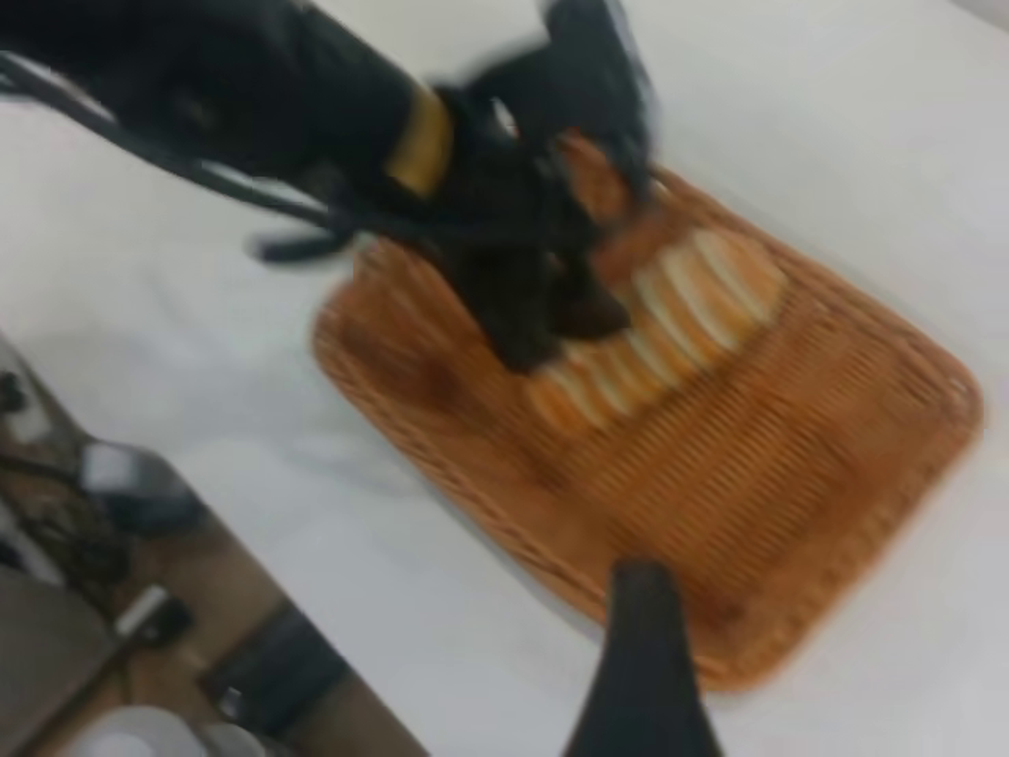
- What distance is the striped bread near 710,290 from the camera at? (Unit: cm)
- Approx. 48.1 cm
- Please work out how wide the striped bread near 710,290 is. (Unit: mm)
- Approx. 59 mm
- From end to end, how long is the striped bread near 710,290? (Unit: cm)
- Approx. 14.4 cm
